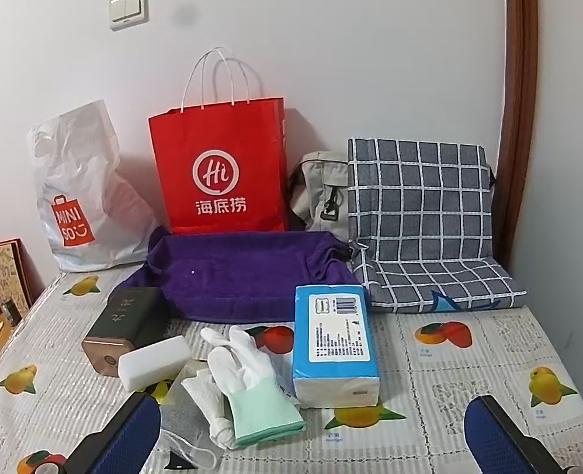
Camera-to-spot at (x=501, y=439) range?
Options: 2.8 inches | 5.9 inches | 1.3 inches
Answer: 2.8 inches
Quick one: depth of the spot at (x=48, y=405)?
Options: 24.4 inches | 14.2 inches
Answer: 14.2 inches
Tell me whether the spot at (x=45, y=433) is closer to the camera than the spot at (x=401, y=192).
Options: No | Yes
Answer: Yes
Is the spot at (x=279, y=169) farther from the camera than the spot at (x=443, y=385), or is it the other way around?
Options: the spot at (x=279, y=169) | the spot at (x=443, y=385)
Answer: the spot at (x=279, y=169)
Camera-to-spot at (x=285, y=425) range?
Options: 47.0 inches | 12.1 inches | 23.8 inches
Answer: 12.1 inches
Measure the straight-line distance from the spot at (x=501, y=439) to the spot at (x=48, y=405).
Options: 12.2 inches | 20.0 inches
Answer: 20.0 inches
